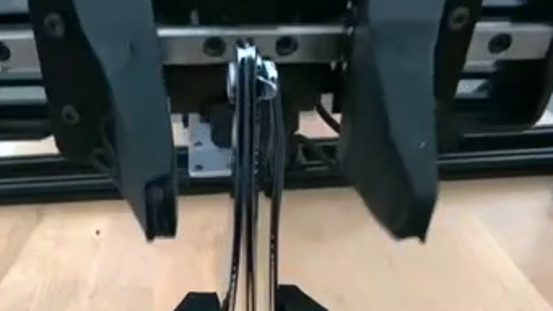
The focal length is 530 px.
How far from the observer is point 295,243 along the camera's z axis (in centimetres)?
44.7

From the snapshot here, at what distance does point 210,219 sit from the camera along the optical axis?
475mm

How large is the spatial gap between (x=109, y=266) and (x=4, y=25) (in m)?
0.30

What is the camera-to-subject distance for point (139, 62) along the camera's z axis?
0.11 metres

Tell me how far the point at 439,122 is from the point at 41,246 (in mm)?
378

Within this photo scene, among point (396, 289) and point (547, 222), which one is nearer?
point (396, 289)

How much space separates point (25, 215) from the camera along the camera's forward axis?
18.52 inches

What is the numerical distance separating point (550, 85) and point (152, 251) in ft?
1.10

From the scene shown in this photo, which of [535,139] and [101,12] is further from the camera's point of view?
[535,139]

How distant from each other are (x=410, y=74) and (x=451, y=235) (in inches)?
14.92

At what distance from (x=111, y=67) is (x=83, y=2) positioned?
2.3cm

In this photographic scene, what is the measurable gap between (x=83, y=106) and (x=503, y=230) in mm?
419

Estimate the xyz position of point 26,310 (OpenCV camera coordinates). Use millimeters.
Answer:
(-185, 114, 361)

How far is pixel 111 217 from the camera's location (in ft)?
1.56

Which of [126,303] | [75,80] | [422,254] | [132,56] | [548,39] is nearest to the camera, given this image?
[132,56]

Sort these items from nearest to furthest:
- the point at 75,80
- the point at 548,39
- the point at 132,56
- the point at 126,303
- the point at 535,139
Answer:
the point at 132,56 → the point at 75,80 → the point at 548,39 → the point at 126,303 → the point at 535,139

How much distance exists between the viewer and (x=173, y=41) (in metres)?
0.15

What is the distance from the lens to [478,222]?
18.98 inches

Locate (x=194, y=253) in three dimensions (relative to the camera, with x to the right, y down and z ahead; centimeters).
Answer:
(-6.9, 8.1, 43.0)

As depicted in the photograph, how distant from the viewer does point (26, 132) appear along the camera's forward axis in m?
0.16

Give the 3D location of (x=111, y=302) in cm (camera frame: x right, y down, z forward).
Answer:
(-12.4, 10.9, 37.4)

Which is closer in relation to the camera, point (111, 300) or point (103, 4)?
point (103, 4)

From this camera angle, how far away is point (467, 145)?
1.922 ft
